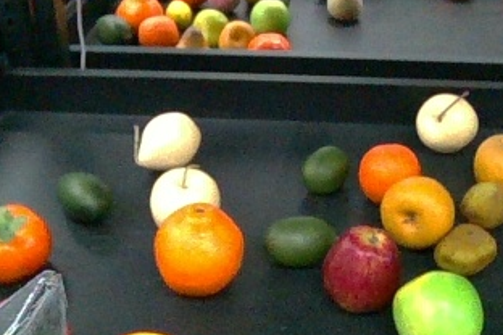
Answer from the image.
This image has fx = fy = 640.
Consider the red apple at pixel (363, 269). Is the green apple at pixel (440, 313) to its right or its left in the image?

right

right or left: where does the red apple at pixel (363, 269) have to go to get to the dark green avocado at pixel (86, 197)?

left

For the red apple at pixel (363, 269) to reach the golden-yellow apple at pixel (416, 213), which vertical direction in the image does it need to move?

up

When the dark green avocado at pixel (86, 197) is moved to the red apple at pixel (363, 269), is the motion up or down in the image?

down

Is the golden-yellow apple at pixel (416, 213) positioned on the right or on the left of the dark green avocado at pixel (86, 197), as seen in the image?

right

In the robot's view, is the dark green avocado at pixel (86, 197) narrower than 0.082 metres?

yep

